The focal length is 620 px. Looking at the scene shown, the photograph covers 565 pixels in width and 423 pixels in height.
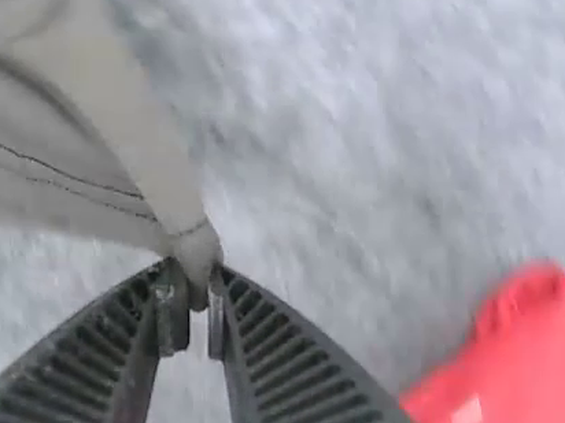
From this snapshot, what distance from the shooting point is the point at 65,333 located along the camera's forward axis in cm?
10.2

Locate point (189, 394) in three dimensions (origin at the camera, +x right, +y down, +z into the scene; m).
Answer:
(-0.039, 0.077, 0.262)

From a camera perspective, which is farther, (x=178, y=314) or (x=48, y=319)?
(x=48, y=319)

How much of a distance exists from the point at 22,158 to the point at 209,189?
79 millimetres

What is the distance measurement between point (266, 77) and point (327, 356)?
0.573 ft

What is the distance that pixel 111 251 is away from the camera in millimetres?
244

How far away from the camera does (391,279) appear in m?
0.290

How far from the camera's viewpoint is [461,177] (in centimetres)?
29.8

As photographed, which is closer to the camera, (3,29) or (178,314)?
(178,314)

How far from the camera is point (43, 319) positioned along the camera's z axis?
0.238 meters

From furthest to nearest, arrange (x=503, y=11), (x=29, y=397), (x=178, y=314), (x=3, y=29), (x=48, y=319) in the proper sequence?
1. (x=503, y=11)
2. (x=48, y=319)
3. (x=3, y=29)
4. (x=178, y=314)
5. (x=29, y=397)

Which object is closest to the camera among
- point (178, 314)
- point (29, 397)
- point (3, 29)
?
point (29, 397)

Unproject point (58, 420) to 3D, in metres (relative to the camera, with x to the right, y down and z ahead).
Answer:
(-0.031, 0.029, 0.085)

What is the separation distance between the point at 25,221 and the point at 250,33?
117 millimetres

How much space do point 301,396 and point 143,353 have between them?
3.0cm

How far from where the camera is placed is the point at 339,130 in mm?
273

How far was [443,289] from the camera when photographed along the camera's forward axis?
30.1 cm

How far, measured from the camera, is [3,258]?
230 mm

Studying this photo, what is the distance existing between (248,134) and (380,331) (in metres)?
0.110

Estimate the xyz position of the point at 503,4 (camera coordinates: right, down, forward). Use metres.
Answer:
(0.105, -0.098, 0.297)

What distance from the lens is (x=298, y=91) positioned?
26.5 centimetres
